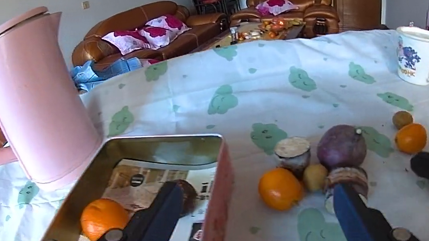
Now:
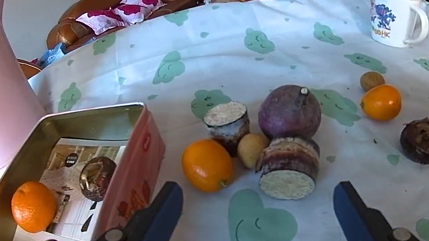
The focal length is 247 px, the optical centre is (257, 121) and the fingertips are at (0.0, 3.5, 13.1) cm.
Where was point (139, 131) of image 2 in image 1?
[222, 160]
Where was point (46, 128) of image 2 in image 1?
[110, 149]
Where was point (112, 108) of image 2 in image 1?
[184, 137]
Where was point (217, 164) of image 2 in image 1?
[291, 188]
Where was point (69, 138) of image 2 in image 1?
[132, 160]
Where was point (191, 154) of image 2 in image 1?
[268, 180]
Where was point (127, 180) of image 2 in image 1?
[217, 202]
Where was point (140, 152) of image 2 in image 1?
[223, 178]
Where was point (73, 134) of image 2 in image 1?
[137, 156]
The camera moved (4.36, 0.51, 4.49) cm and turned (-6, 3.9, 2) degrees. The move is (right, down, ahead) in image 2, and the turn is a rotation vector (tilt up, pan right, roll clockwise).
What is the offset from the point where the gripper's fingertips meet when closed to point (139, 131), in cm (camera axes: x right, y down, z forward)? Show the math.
Match in image 1: (222, 160)
Lens distortion: too large to triangulate
Estimated depth ≈ 17.1 cm
Right of the camera ≈ -8.8 cm
Down from the camera ≈ 0.8 cm
Offset = (right, down, depth) - fingertips = (-8.8, 0.8, 17.1) - (0.0, 3.5, 13.1) = (-8.8, -2.7, 4.0) cm
Between the fingers? no
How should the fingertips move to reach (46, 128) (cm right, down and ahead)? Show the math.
Match in image 1: (110, 149)
Lens distortion: too large to triangulate
Estimated depth ≈ 19.8 cm
Right of the camera ≈ -23.2 cm
Down from the camera ≈ 0.9 cm
Offset = (right, down, depth) - fingertips = (-23.2, 0.9, 19.8) - (0.0, 3.5, 13.1) = (-23.2, -2.6, 6.7) cm
Between the fingers? no
